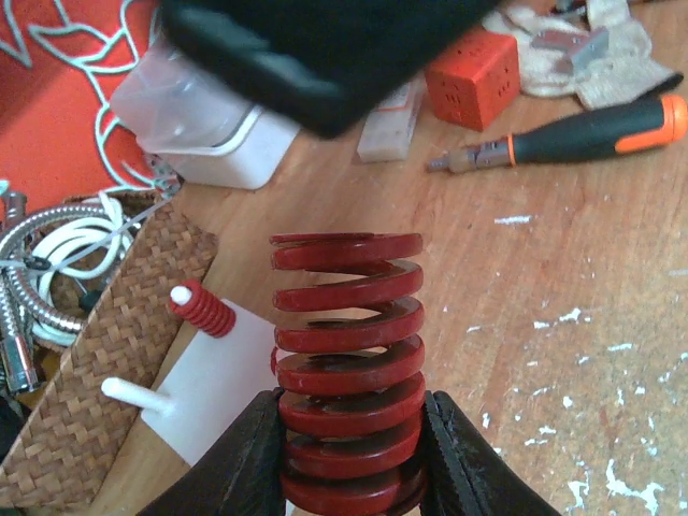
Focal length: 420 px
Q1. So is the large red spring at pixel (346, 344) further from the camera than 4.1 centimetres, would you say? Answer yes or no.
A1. yes

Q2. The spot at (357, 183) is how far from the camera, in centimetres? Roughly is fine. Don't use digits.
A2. forty-two centimetres

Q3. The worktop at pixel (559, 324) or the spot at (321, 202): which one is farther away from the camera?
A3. the spot at (321, 202)

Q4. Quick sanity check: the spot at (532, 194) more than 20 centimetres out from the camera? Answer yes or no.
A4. yes

